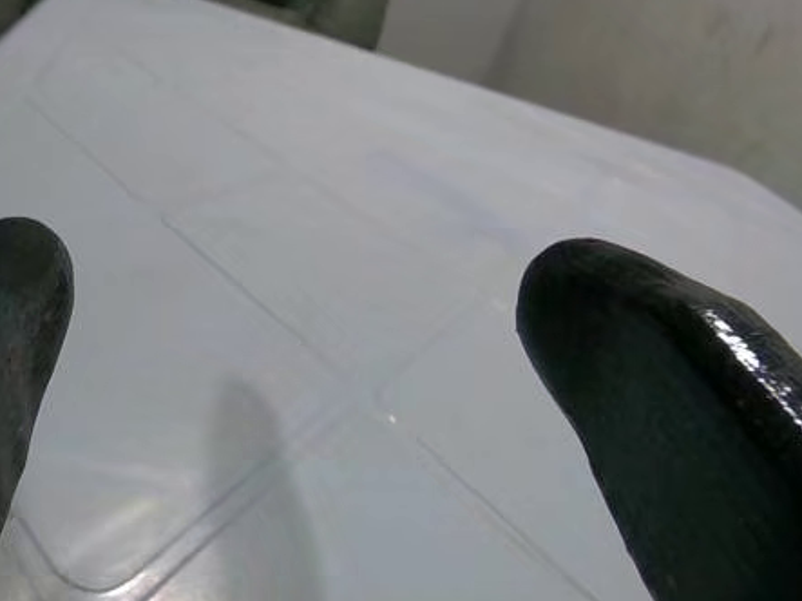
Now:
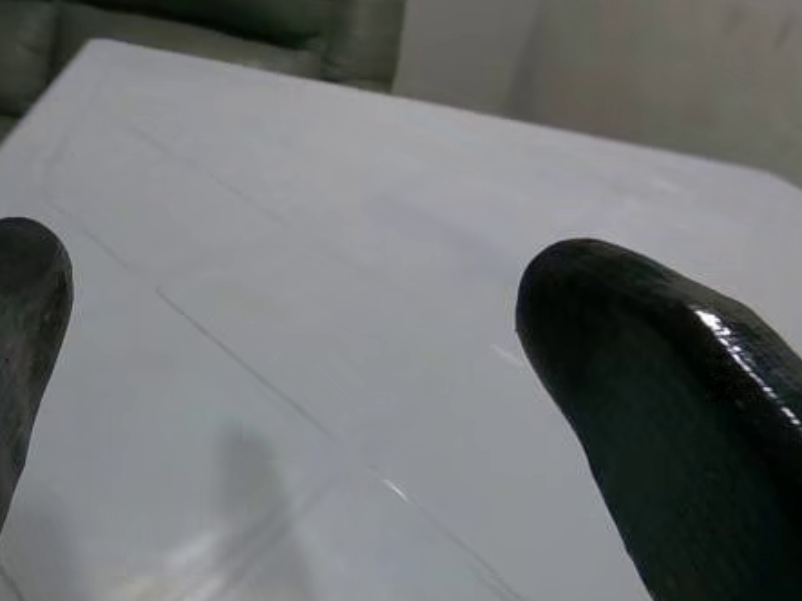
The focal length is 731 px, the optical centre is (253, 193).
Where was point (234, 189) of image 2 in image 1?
[230, 125]
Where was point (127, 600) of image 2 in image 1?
[130, 521]
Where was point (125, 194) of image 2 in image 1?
[118, 117]
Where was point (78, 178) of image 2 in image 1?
[69, 95]
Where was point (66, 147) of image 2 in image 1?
[55, 64]
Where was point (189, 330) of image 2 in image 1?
[188, 255]
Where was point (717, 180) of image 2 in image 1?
[693, 172]
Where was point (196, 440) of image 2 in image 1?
[198, 365]
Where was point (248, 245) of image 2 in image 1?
[246, 180]
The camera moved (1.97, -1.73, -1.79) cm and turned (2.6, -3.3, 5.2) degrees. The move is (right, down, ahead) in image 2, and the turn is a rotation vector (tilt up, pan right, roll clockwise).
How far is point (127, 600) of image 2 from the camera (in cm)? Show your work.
Match in image 1: (130, 521)
Lens distortion: small
With the camera's turn undone = (130, 521) rotated by (-2.6, 3.3, -5.2) degrees = (203, 567)
Disparity in x = 203 - 127 = 76 px
Pixels from centre = 203 - 253 = -50 px
Depth = (focal length × move right - pixels from centre × move ahead) / disparity = (731 × 1.97 - (-50) × (-1.79)) / 76 = (1440.07 - 89.5) / 76 = 1350.57 / 76 = 17.8 cm
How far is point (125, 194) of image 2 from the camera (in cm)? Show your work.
Match in image 1: (118, 117)
Lens distortion: small
With the camera's turn undone = (118, 117) rotated by (-2.6, 3.3, -5.2) degrees = (157, 161)
Disparity in y = 161 - 194 = -33 px
Pixels from centre = 161 - 193 = -32 px
Depth = (focal length × move down - pixels from centre × move ahead) / disparity = (731 × (-1.73) - (-32) × (-1.79)) / (-33) = (-1264.63 - 57.28) / (-33) = -1321.91 / (-33) = 40.1 cm
